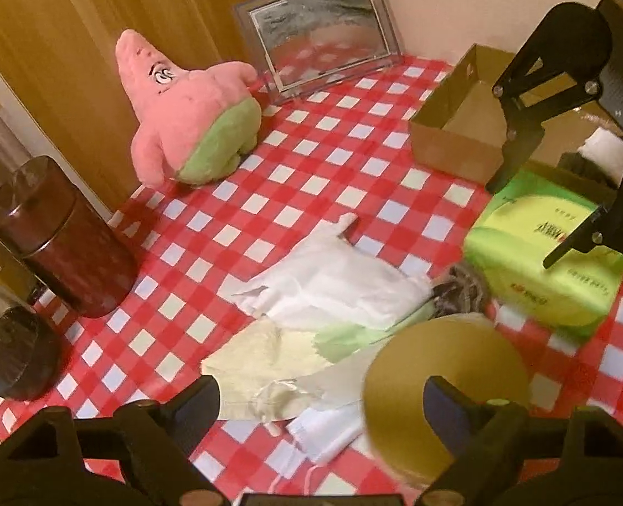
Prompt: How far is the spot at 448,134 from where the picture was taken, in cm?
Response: Close to 38.8 centimetres.

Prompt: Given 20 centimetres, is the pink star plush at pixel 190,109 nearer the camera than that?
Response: No

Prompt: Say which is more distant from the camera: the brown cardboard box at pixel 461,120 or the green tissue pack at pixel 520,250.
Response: the brown cardboard box

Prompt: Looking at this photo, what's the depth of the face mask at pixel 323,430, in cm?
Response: Approximately 31.0 centimetres.

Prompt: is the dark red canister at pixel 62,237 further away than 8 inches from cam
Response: Yes

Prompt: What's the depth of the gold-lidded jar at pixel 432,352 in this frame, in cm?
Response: About 20.7 centimetres from the camera.

